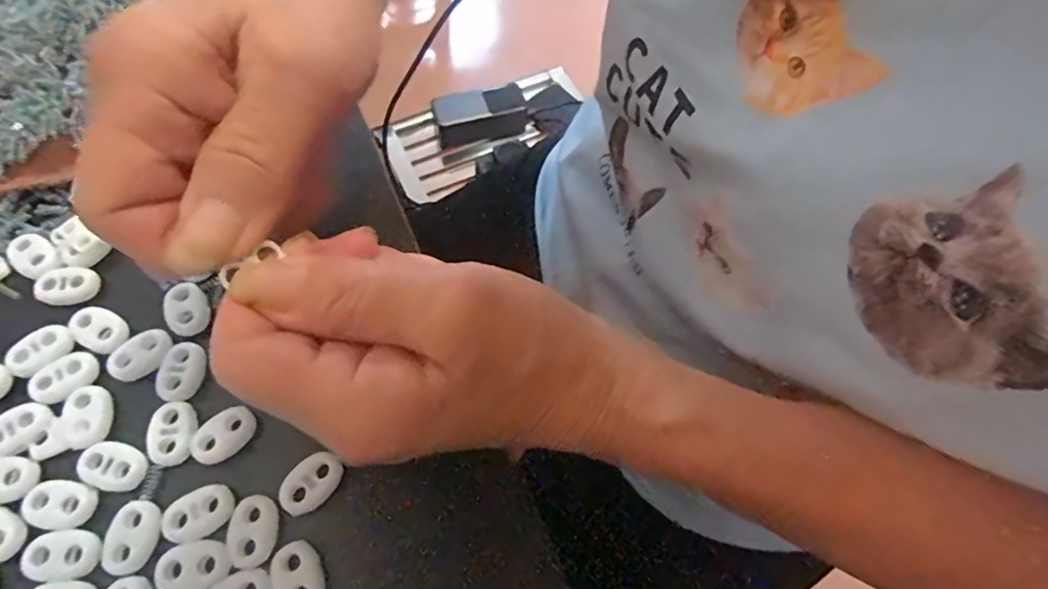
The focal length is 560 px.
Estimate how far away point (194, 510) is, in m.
0.19
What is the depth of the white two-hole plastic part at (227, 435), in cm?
20.1
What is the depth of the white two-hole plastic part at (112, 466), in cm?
19.3
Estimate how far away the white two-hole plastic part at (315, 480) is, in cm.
19.5
